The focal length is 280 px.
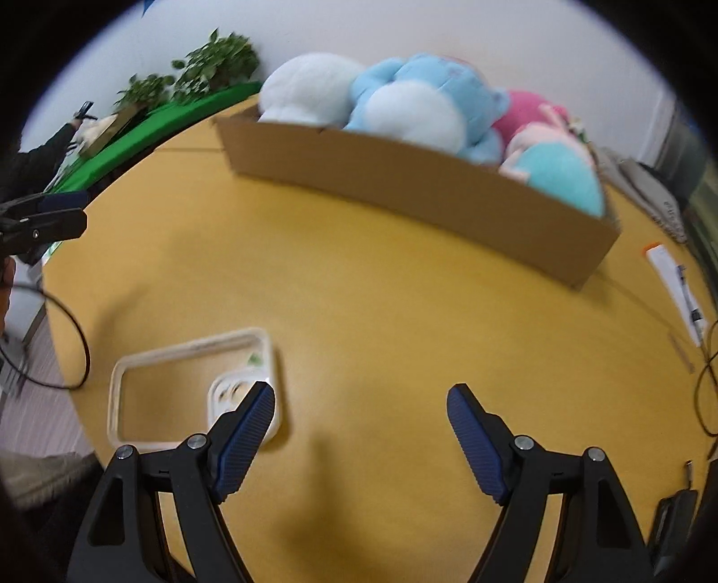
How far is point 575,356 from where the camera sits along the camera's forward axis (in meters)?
0.177

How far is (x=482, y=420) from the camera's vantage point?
0.082 metres

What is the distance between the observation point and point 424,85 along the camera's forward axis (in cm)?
19.5

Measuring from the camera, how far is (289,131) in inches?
8.34

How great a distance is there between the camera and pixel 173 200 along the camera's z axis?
28.8 cm

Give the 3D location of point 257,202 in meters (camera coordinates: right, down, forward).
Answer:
(-0.111, -0.114, 0.270)

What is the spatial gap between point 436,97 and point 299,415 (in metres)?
0.279

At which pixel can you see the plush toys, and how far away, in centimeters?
(404, 108), 19.8 centimeters

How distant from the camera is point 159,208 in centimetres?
28.1

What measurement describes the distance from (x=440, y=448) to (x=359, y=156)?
0.729 ft

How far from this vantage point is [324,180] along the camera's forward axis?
0.249 meters

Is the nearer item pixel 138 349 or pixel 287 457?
pixel 287 457

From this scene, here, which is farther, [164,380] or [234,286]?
[234,286]

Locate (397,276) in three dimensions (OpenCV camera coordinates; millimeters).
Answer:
(28, -26, 215)

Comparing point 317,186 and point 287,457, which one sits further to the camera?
point 317,186

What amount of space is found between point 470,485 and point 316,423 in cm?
10.0

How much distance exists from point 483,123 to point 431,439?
0.948 ft

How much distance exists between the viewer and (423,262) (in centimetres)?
22.4
